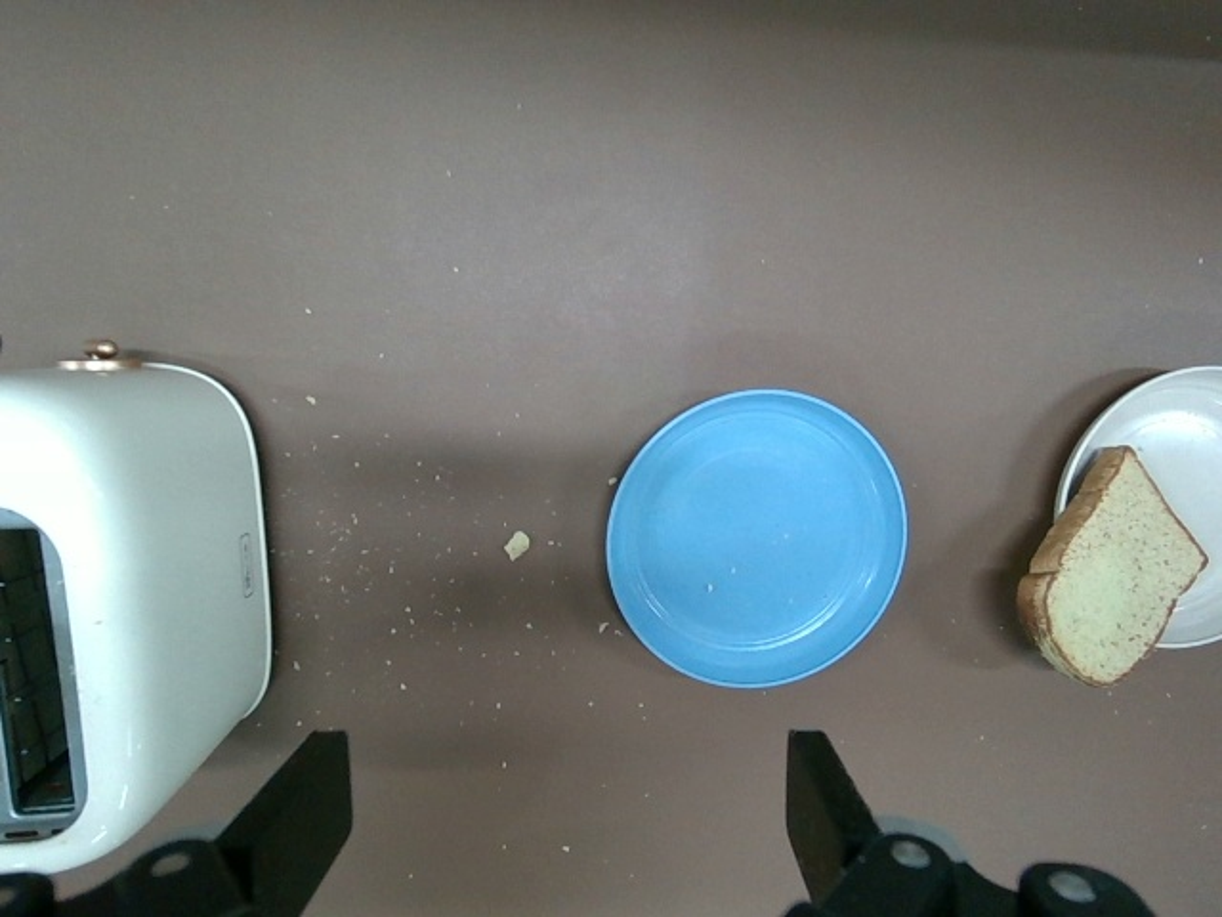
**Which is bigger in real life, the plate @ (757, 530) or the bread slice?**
the plate

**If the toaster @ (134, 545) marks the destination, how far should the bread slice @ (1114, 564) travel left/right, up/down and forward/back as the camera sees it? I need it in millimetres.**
left by 538 millimeters, up by 30 millimeters and back by 166 millimeters

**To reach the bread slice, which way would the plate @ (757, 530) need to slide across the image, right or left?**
right

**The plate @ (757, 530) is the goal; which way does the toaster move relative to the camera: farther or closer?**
farther

